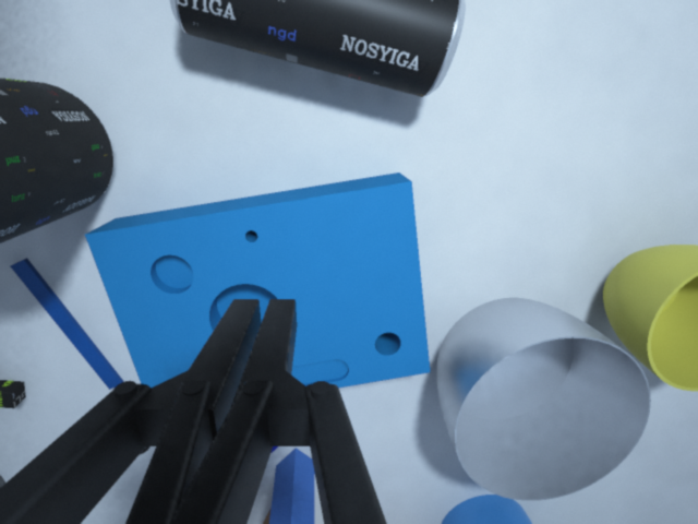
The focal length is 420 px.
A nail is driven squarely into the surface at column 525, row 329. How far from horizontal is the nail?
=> approx. 1 degree
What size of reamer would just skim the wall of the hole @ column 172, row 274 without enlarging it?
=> approx. 2.4 centimeters
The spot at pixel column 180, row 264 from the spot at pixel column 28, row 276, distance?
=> approx. 10.8 centimeters
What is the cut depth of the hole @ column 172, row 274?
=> approx. 0.8 centimeters
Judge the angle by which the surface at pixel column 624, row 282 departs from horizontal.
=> approx. 76 degrees
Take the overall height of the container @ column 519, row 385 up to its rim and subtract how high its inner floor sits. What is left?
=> approx. 6.7 centimeters
